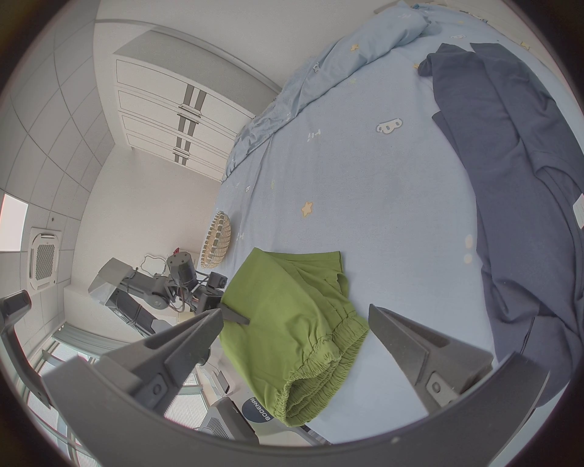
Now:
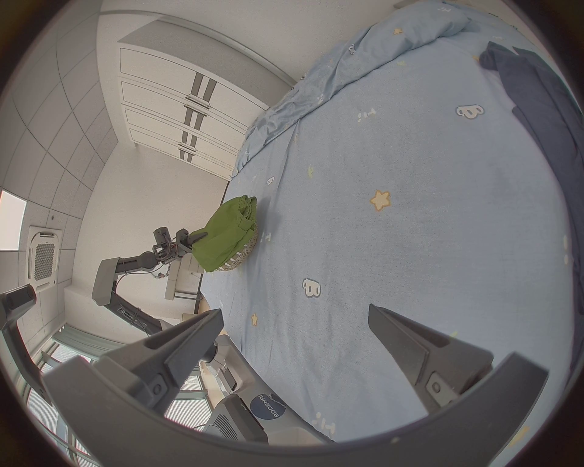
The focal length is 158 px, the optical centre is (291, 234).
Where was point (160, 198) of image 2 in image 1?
[156, 199]
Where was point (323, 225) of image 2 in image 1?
[273, 227]
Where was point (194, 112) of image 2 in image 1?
[187, 120]
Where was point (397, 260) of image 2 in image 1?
[310, 252]
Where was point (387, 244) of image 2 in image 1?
[306, 241]
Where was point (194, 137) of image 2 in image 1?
[188, 142]
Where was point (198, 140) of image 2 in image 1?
[192, 145]
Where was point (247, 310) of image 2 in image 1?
hidden
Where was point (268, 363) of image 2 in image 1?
hidden
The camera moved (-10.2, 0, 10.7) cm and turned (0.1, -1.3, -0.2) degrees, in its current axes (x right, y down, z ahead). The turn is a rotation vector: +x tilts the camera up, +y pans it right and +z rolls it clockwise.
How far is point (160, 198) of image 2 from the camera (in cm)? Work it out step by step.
Match in image 1: (156, 199)
Lens distortion: too large to triangulate
Depth by eye ≈ 215.2 cm
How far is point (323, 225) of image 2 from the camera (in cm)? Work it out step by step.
Match in image 1: (273, 227)
Lens distortion: small
With the camera's turn undone = (273, 227) rotated by (-0.1, 1.3, 0.2) degrees = (277, 227)
Parallax in x = 277 - 323 = -46 px
Pixels from centre = 277 - 291 = -14 px
Depth = (focal length * move right - pixels from centre * move ahead) / parallax = (158 * (-10.2) - (-14) * 10.7) / (-46) = (-1611.6 - (-149.8)) / (-46) = -1461.8 / (-46) = 31.8 cm
